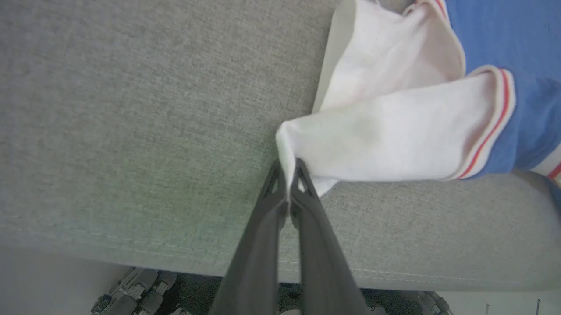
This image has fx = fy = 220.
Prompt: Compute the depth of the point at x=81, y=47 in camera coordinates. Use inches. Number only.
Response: 3.1

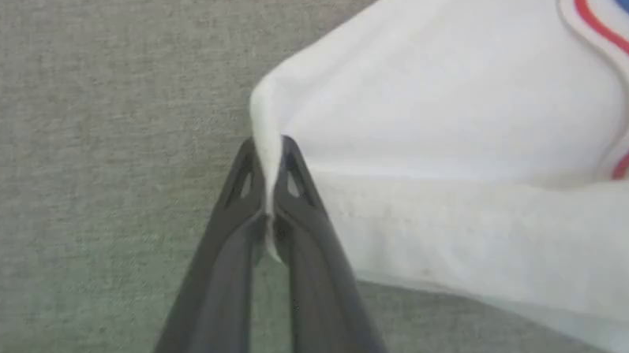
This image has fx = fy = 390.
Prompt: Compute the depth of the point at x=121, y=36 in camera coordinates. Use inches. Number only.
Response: 4.6

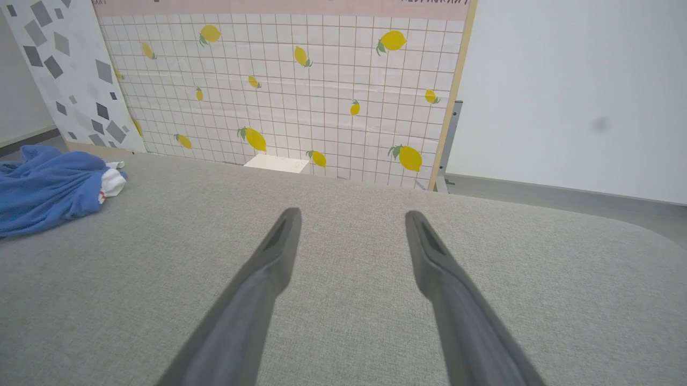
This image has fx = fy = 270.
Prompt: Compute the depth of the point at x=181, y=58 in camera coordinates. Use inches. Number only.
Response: 34.2

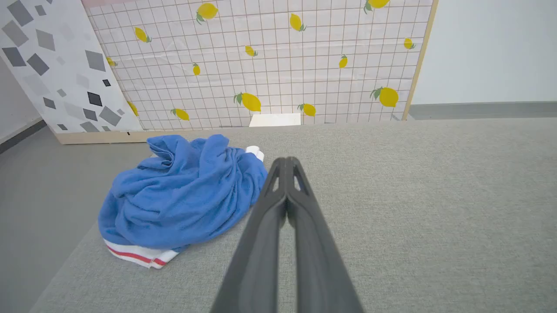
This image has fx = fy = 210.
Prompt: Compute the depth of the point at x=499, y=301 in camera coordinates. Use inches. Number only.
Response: 6.5

